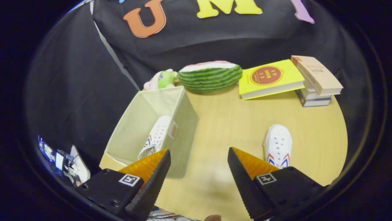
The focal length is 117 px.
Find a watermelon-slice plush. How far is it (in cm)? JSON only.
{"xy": [210, 76], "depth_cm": 43.9}
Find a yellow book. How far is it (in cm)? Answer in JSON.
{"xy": [269, 78], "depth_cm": 37.7}
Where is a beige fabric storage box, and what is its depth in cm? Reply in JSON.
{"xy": [133, 117], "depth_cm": 34.1}
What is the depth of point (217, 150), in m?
0.327
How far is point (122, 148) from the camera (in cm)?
28.1
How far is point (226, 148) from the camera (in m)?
0.326
